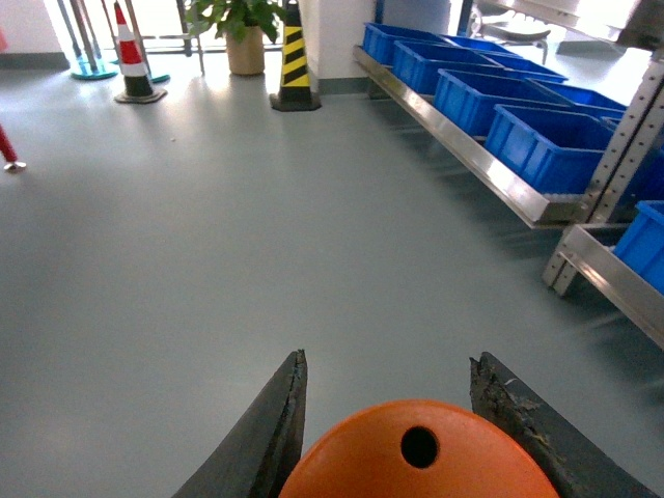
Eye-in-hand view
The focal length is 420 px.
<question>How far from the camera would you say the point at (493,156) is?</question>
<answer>approx. 1.553 meters</answer>
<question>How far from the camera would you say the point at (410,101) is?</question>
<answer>approx. 2.067 meters</answer>
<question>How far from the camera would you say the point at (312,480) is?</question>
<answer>approx. 0.067 meters</answer>
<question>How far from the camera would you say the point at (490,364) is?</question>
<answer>approx. 0.094 meters</answer>
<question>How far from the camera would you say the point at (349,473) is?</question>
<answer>approx. 0.066 meters</answer>
